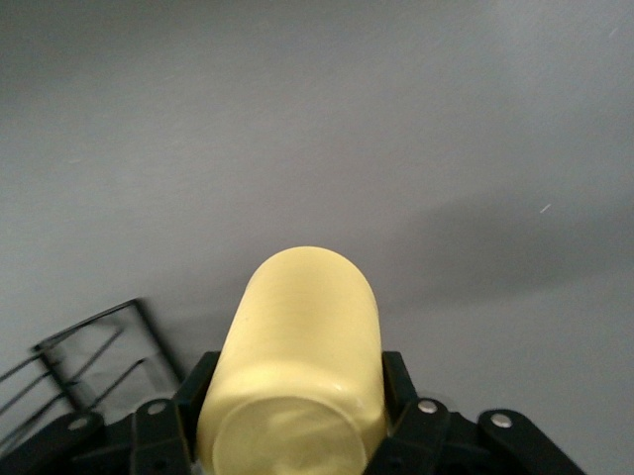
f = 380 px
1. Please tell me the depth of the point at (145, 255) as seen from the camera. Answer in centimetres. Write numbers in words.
thirty-five centimetres
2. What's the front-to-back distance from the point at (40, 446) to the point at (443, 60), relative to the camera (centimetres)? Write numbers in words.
eighteen centimetres
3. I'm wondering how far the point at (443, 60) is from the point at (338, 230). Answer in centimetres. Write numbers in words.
fifteen centimetres
